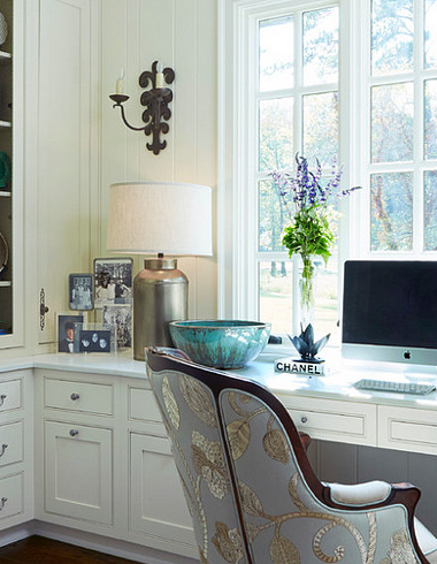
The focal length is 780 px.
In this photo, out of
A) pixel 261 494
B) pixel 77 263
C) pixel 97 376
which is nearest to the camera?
pixel 261 494

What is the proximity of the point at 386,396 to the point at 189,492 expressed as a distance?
0.76m

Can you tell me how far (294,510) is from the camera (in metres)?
1.95

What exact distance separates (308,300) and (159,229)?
690 millimetres

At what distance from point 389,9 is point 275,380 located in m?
1.62

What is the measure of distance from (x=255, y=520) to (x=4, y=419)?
167 centimetres

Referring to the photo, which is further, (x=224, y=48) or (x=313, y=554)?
(x=224, y=48)

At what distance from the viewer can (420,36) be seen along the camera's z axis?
317 centimetres

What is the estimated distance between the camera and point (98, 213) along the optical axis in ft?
12.9

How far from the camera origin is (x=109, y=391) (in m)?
3.24

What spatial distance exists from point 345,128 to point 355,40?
37cm

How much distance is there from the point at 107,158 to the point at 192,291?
33.0 inches

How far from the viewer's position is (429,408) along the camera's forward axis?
2.48m

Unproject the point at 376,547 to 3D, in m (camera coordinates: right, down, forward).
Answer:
(0.40, 0.67, 1.99)

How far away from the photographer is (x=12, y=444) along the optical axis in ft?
11.0

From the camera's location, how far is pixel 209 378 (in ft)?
6.34

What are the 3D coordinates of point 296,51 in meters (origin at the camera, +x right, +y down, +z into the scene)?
(0.34, -1.02, 3.46)

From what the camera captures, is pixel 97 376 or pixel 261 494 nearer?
pixel 261 494

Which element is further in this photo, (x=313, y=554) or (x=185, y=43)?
(x=185, y=43)

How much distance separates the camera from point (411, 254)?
3.19 meters

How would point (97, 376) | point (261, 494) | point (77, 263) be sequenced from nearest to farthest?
point (261, 494), point (97, 376), point (77, 263)

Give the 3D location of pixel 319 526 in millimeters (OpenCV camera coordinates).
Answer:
(250, 609, 1954)

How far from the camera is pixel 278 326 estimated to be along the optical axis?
352cm
